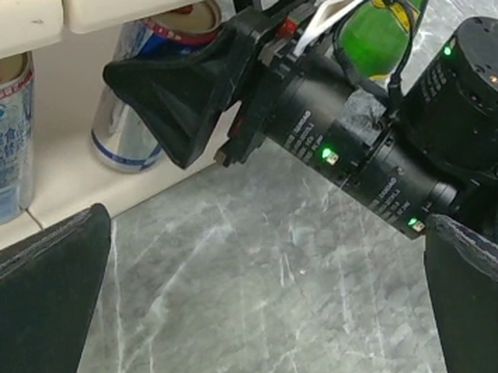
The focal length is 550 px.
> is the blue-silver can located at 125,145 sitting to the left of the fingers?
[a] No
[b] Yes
b
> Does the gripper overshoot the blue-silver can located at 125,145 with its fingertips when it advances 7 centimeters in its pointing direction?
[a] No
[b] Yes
a
